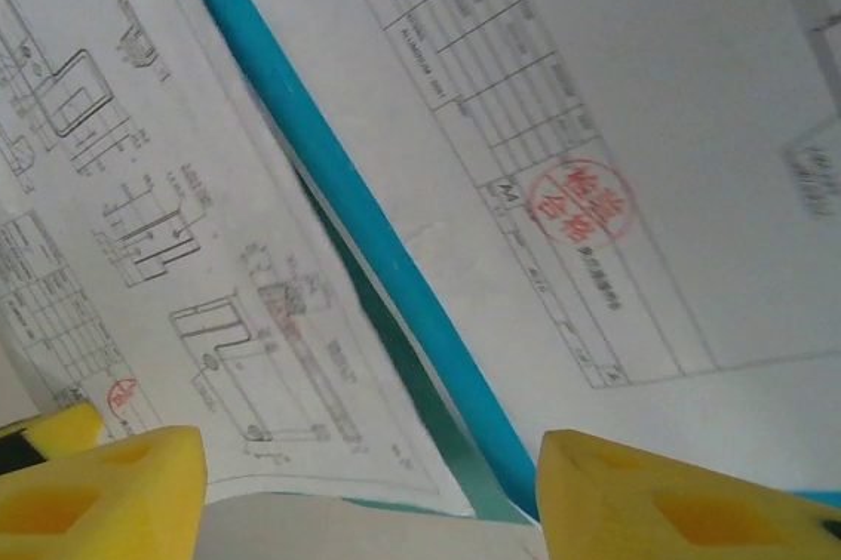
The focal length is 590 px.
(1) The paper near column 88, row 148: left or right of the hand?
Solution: Left
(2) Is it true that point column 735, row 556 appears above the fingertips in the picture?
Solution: No
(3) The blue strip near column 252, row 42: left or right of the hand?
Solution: Left
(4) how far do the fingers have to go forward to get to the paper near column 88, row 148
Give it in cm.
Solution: 16.1 cm
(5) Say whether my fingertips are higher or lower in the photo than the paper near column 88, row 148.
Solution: Lower
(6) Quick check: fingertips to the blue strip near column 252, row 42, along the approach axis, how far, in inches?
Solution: 4.5 in
